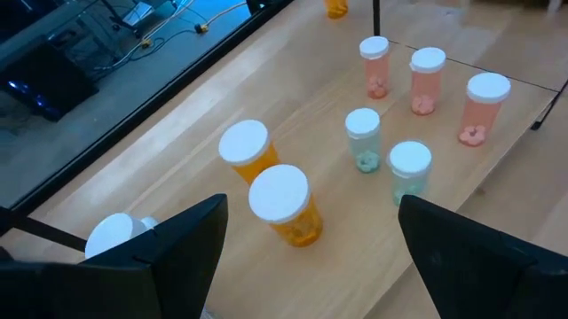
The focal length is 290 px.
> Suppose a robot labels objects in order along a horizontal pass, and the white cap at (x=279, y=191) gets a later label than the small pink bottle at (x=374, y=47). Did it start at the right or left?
right
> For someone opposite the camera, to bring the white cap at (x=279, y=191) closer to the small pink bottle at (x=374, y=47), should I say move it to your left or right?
left
